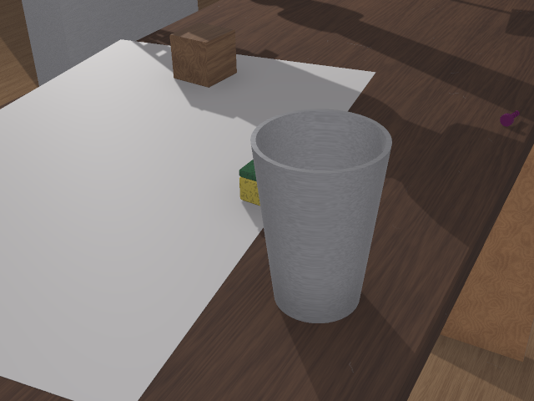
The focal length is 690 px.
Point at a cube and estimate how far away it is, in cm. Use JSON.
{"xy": [204, 54], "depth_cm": 73.5}
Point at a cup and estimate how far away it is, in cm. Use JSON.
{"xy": [319, 206], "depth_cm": 37.5}
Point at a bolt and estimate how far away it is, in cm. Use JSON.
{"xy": [508, 119], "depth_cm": 65.5}
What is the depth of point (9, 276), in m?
0.478
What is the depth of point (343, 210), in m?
0.378
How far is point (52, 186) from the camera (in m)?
0.580
